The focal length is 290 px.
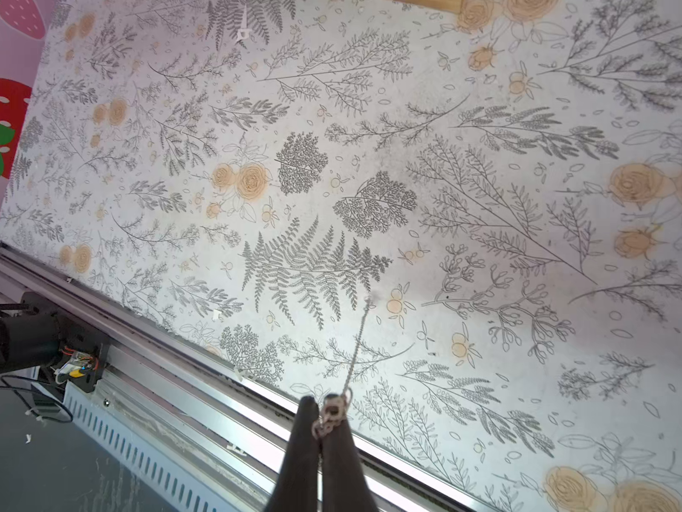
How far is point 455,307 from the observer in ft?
0.828

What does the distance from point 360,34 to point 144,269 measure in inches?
14.52

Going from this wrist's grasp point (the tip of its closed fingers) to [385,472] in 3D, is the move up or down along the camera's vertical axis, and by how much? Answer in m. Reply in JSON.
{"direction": "down", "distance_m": 0.127}

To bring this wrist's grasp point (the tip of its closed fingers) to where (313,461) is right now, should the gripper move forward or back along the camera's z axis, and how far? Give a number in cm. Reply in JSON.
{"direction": "back", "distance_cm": 2.7}

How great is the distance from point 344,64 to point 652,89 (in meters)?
0.251

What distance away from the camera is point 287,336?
29.4 cm

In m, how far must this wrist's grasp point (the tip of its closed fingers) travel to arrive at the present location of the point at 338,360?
0.187

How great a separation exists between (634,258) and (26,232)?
768mm

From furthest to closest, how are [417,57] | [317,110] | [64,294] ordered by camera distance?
[64,294] → [317,110] → [417,57]

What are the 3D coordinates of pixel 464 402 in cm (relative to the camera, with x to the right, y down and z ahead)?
(10.0, 11.1, 24.5)

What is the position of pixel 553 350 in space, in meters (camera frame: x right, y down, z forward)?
(0.159, 0.066, 0.231)

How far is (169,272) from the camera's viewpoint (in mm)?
342

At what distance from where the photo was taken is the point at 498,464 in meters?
0.235

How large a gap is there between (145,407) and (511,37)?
20.83 inches

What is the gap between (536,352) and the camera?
234mm

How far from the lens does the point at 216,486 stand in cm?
29.6

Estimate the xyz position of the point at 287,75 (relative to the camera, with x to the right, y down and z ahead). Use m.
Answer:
(-0.062, -0.194, 0.320)

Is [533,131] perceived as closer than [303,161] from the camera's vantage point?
Yes

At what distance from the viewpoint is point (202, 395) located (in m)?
0.319

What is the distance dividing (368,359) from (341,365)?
0.091 feet

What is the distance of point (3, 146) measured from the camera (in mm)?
457

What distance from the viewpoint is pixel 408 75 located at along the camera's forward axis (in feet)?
0.919

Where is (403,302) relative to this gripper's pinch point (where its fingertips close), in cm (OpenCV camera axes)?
(6.2, -0.9, 16.9)

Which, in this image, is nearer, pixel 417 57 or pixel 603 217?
pixel 603 217

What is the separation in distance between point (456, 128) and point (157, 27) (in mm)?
448

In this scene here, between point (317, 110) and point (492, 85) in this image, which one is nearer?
point (492, 85)

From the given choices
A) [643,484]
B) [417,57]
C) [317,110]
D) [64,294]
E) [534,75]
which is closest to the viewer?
[643,484]
